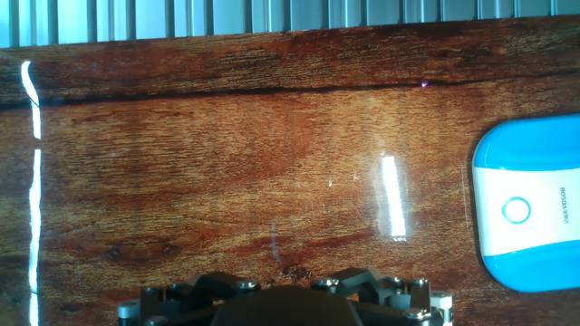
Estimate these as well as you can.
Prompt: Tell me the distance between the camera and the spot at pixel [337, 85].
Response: About 42.1 cm

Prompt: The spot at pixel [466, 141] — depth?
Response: About 42.3 cm

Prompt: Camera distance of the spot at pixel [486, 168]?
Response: About 40.0 cm

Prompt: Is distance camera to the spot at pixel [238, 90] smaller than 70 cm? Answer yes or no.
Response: Yes

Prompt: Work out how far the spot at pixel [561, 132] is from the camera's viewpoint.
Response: About 40.0 cm

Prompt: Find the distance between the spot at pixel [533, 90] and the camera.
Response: About 42.4 cm

